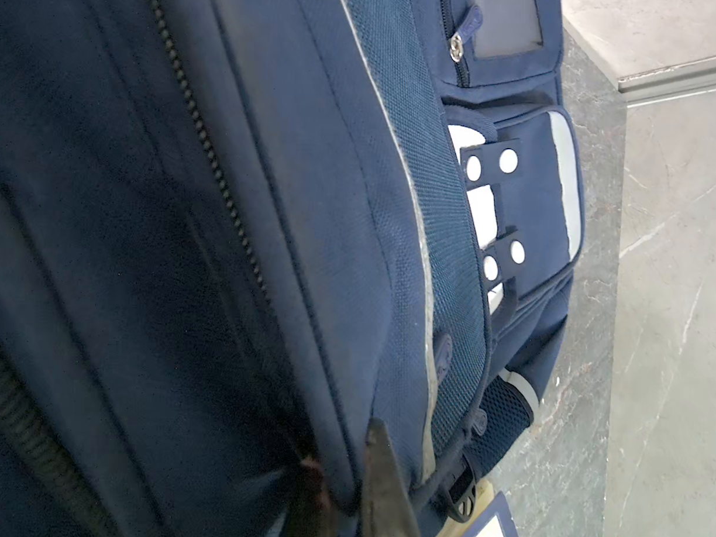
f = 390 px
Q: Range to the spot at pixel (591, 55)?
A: About 52.8 centimetres.
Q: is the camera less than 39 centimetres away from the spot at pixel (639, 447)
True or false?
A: False.
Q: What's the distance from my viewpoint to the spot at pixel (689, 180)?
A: About 57.6 centimetres.
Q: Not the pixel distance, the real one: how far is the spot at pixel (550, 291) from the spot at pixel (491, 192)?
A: About 11.0 centimetres.
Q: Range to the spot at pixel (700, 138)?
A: About 56.5 centimetres.
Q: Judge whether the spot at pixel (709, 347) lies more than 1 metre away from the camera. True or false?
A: False.
